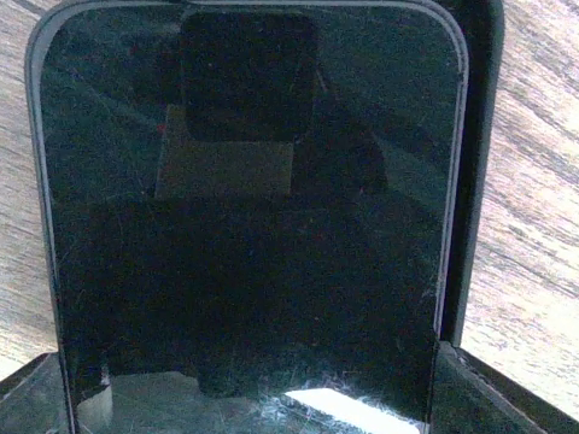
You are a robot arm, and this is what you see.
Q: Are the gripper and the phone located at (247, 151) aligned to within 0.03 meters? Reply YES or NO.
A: NO
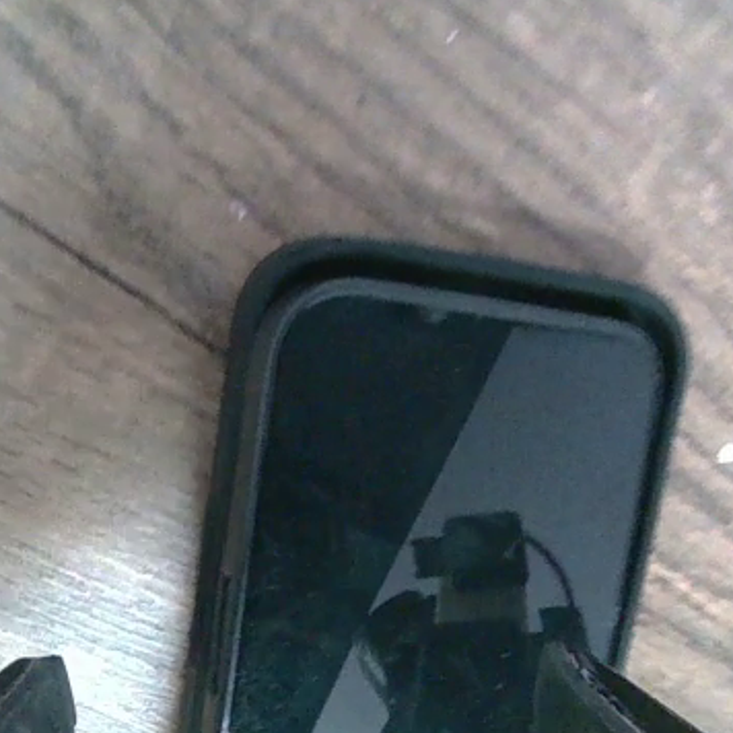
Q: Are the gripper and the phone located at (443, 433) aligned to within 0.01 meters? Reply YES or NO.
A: NO
